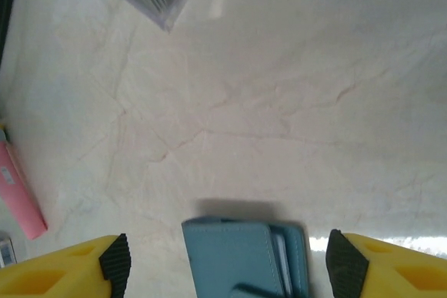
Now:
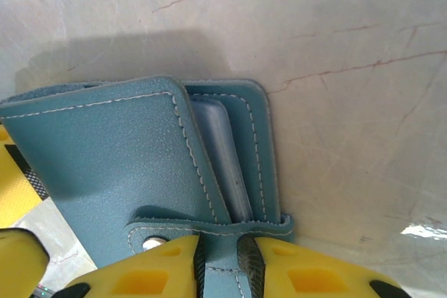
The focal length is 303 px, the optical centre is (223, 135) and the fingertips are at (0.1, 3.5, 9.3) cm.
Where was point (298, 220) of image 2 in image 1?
[316, 294]
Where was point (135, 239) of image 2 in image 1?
out of view
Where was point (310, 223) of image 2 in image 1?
[322, 296]
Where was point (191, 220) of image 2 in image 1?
[264, 294]
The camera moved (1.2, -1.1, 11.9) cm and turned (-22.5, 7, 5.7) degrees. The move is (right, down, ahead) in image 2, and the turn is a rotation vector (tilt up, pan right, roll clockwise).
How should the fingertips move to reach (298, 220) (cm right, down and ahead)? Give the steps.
Match in image 1: (316, 294)
Lens distortion: small
With the camera's turn undone = (316, 294) rotated by (22.5, -7, -5.7) degrees = (277, 154)
Parallax in y = 154 - 220 = -66 px
Pixels from centre = 154 - 135 = 19 px
Depth = (focal length * move down - pixels from centre * move ahead) / parallax = (303 * (-1.1) - 19 * 11.9) / (-66) = (-333.3 - 226.1) / (-66) = -559.4 / (-66) = 8.5 cm
Right of the camera = (x - centre x) * depth / focal length = (298 - 223) * 8.5 / 303 = 2.1 cm
Down from the camera = (y - centre y) * depth / focal length = (220 - 135) * 8.5 / 303 = 2.4 cm
Offset = (right, down, depth) - fingertips = (2.1, 2.4, 8.5) - (0.1, 3.5, 9.3) = (2.0, -1.1, -0.8) cm
If I closed now, would that point be between the fingertips? maybe
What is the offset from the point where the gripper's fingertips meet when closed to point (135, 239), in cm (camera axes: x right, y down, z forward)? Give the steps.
Match in image 1: out of view, so can't triangulate
Depth ≈ 9.8 cm
Right of the camera = (x - centre x) * depth / focal length = (135 - 223) * 9.8 / 303 = -2.8 cm
Down from the camera = (y - centre y) * depth / focal length = (239 - 135) * 9.8 / 303 = 3.4 cm
Offset = (right, down, depth) - fingertips = (-2.8, 3.4, 9.8) - (0.1, 3.5, 9.3) = (-2.9, -0.1, 0.5) cm
If I closed now, would that point be between the fingertips? maybe
